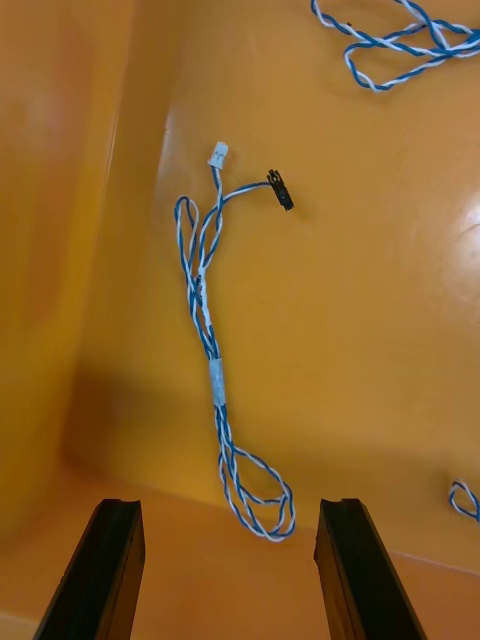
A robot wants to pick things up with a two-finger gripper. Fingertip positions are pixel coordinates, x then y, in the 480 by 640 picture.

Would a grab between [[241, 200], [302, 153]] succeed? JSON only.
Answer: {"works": true}

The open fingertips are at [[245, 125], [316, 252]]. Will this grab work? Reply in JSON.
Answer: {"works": true}

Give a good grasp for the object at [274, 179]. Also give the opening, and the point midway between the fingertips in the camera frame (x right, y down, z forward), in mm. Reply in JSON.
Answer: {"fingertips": [[246, 208], [313, 173]], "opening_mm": 27, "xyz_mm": [18, -48, 146]}

